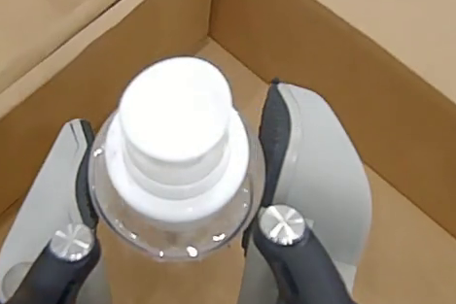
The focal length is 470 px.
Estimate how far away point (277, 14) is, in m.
0.206
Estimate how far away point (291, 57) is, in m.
0.218
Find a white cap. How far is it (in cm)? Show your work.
Position in the image: (176, 140)
Opposite edges: (145, 69), (202, 218)
Size in pixels = sqrt((202 - 145)**2 + (218 - 69)**2) = 160 px
True size ~ 3.1 cm
Depth = focal length * true size / size in pixels = 470 * 3.1 / 160 = 9.1 cm
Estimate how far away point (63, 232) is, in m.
0.091
